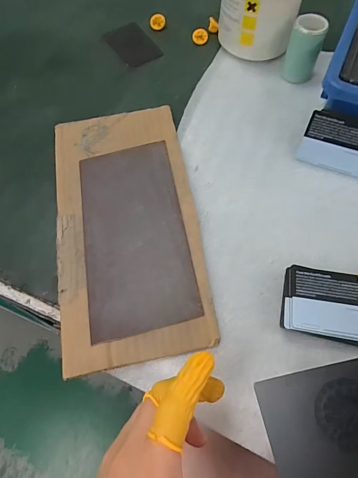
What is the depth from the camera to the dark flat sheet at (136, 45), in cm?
45.8
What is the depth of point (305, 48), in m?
0.376
